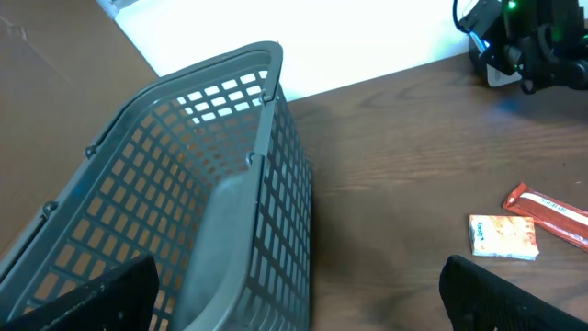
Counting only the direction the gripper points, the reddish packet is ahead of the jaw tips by 24.6cm.
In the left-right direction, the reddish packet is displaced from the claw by 34.1cm to the right.
